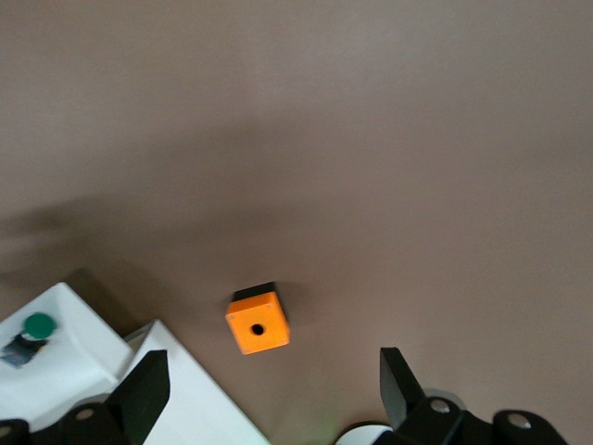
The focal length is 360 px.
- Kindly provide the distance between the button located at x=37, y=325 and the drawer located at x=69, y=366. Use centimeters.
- 9.1 cm
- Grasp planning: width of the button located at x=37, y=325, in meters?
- 0.038 m
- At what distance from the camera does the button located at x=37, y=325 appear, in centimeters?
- 49.1 cm
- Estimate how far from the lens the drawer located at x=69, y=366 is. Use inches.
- 21.2 in
